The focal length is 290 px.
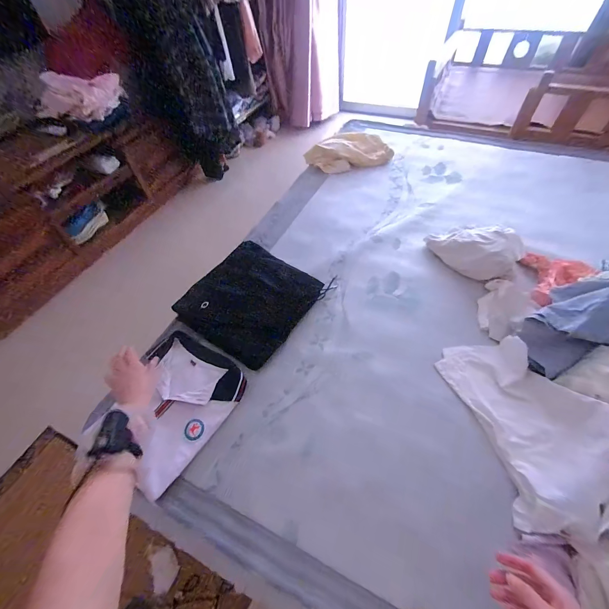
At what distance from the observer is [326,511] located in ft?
2.062

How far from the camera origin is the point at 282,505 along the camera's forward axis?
1.986 feet

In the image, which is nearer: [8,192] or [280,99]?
[8,192]

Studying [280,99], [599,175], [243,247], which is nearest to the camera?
[243,247]

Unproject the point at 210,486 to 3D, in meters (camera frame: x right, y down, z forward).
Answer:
(-0.189, 0.366, 0.581)

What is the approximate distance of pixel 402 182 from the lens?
1163mm

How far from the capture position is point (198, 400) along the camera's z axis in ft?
2.083

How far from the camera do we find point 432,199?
107.6 centimetres

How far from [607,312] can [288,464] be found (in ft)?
2.434

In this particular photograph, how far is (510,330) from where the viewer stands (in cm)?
72.2

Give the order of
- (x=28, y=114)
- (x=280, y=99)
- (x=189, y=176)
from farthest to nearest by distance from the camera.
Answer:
(x=280, y=99) > (x=189, y=176) > (x=28, y=114)

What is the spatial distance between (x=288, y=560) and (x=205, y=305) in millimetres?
589

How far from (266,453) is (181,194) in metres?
1.922

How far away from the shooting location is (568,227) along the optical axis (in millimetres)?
1042

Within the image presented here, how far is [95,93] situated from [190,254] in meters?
1.148

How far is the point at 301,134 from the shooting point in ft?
8.053

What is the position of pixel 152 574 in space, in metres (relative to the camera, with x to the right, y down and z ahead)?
(-0.265, 0.469, 0.502)

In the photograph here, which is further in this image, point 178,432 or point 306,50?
point 306,50

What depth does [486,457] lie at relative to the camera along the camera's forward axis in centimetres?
60.1

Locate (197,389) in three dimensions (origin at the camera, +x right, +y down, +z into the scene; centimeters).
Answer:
(-24.2, 19.3, 65.2)

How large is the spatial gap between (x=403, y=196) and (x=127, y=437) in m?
1.120

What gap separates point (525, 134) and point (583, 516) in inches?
64.68

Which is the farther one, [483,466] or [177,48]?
[177,48]
